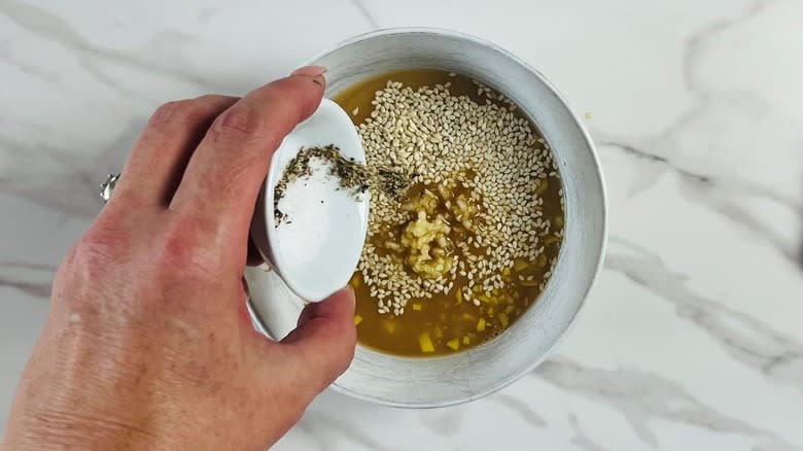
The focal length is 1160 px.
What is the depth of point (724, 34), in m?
0.557
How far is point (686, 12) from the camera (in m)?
0.556
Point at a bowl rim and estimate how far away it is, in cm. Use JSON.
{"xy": [603, 212], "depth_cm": 51.9}
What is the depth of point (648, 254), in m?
0.558
